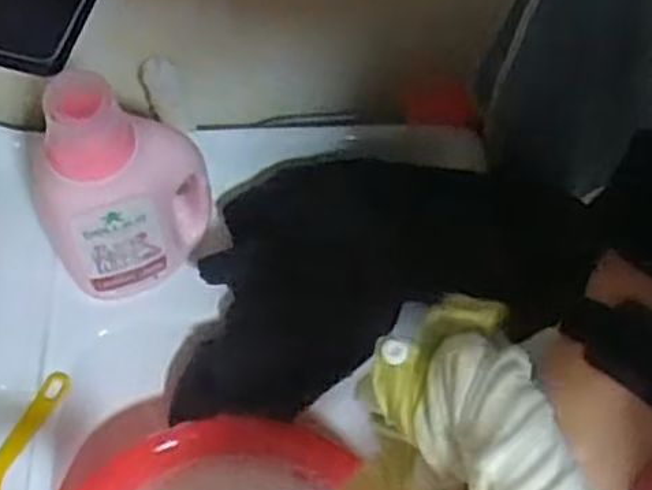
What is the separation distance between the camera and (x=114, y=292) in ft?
2.33

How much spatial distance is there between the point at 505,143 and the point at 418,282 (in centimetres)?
17.1

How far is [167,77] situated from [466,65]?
10.23 inches

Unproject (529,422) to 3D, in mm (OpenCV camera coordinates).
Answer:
(86, 74, 387)

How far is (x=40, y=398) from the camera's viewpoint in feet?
2.25

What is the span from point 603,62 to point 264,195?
29.9 centimetres

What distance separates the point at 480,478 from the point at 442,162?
0.44 m

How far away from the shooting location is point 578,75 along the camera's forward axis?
2.390ft

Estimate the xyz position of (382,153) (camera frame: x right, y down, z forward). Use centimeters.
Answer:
(5.0, -8.3, 78.9)

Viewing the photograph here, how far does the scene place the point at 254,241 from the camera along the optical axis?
69.1cm

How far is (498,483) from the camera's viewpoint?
37.1cm

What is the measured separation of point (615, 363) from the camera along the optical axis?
0.41 m

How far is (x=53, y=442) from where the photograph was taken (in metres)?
0.68

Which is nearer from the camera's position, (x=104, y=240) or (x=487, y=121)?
(x=104, y=240)

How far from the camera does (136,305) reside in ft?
2.42

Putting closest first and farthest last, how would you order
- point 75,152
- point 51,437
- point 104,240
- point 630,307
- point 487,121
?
1. point 630,307
2. point 75,152
3. point 104,240
4. point 51,437
5. point 487,121

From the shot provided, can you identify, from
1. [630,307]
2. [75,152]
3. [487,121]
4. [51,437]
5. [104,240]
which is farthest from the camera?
[487,121]

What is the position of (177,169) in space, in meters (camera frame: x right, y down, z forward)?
(-0.104, -0.054, 0.602)

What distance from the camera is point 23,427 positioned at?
671 millimetres

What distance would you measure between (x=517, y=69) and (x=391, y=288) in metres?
0.21

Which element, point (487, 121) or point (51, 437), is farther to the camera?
point (487, 121)

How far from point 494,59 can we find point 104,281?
0.37m

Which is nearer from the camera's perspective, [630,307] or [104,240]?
[630,307]
